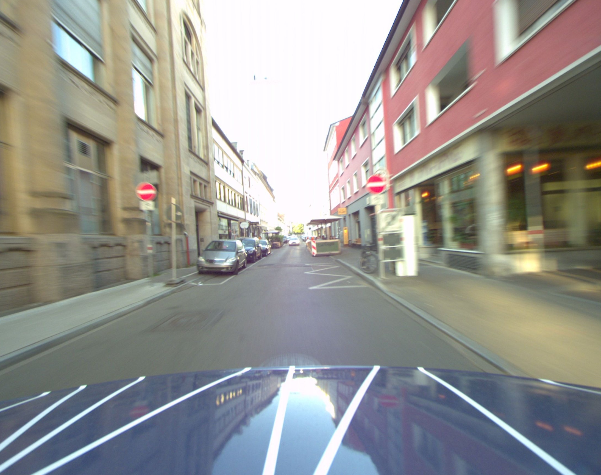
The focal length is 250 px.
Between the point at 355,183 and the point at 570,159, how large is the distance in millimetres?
15101

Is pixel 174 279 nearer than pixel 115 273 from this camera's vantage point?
No

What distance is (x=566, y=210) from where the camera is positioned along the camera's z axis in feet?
22.5

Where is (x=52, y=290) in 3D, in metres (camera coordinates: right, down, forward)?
(-6.29, 1.35, 6.11)

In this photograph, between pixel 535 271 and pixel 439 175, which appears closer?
pixel 535 271

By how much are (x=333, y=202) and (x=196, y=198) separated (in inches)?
876

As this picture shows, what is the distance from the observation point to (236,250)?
1170 cm

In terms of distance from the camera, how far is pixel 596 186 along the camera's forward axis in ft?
33.4

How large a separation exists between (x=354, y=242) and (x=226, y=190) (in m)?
13.0

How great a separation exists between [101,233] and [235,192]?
60.5ft

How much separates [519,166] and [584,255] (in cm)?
274

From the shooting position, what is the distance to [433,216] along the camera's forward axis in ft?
42.5

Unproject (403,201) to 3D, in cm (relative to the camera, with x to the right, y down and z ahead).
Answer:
(501, -174, 1247)

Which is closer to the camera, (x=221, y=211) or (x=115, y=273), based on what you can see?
(x=115, y=273)

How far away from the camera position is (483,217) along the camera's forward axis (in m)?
6.71

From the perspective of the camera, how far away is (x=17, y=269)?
5836mm

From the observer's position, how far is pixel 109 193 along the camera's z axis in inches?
371

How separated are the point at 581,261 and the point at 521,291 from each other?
2.25 meters

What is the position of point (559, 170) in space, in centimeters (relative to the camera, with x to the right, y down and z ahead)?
(933, -241, 937)

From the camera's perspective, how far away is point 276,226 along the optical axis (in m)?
71.5

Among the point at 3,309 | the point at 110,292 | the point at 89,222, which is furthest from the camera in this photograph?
the point at 89,222

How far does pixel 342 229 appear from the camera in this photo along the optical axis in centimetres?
2860

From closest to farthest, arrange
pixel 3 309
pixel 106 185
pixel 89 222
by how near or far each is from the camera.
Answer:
pixel 3 309 < pixel 89 222 < pixel 106 185
